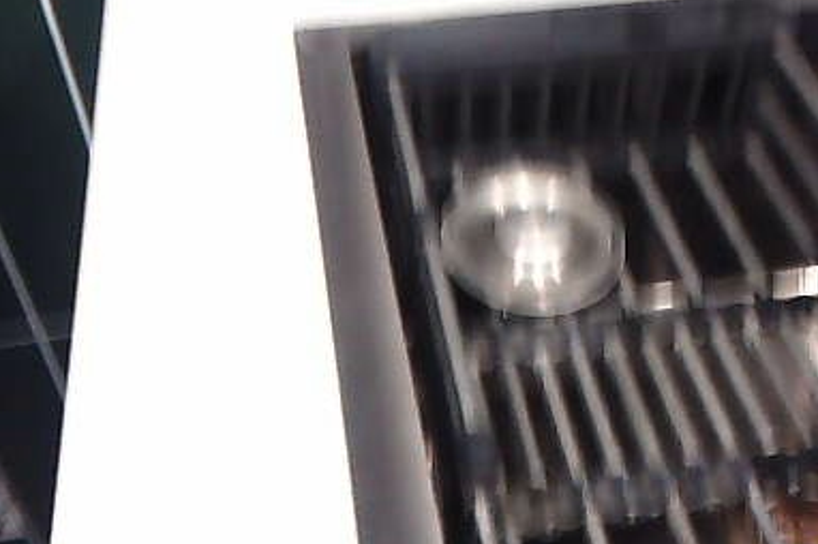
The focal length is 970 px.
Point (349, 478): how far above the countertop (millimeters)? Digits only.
0
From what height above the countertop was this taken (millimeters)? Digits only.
255
